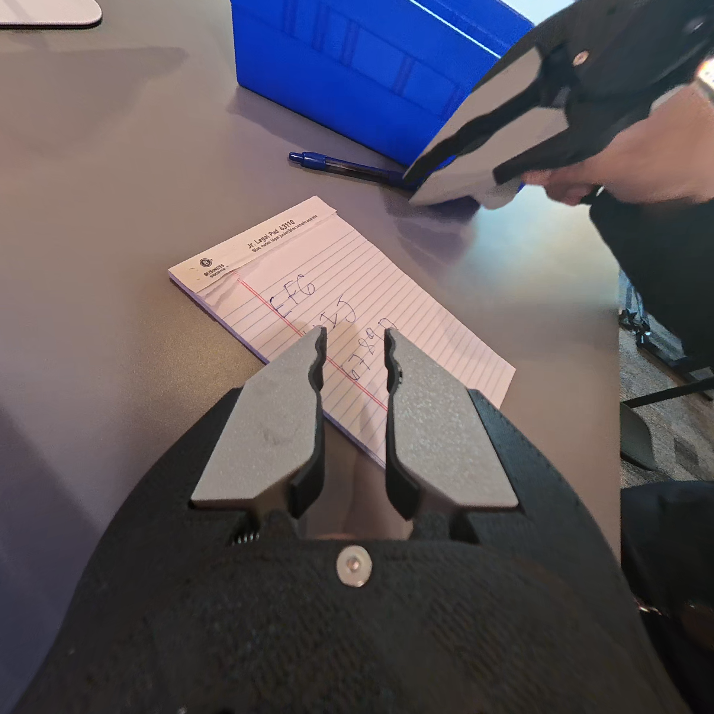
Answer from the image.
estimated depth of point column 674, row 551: 26.1 centimetres
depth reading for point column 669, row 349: 190.9 centimetres
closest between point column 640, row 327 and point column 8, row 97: point column 8, row 97
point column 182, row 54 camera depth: 25.8 centimetres
